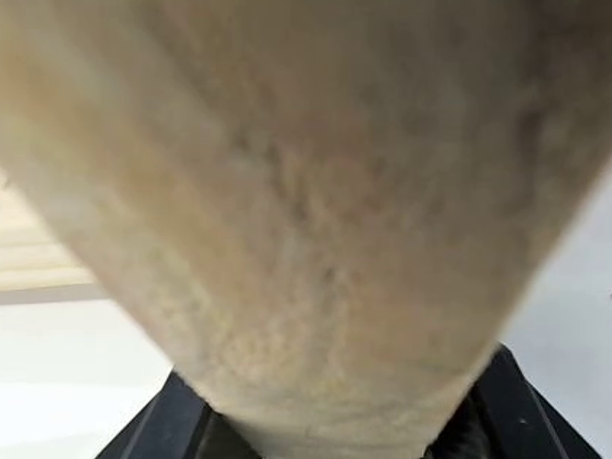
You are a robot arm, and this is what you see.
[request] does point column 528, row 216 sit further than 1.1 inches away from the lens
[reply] Yes
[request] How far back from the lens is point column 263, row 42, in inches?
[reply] Close to 2.4 inches.
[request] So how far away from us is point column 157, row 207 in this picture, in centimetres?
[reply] Looks like 7.0 centimetres.
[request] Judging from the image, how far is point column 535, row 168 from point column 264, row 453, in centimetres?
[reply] About 6.1 centimetres, straight-line.
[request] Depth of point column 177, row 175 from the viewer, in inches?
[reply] That's 2.6 inches.
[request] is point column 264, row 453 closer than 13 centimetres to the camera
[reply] Yes
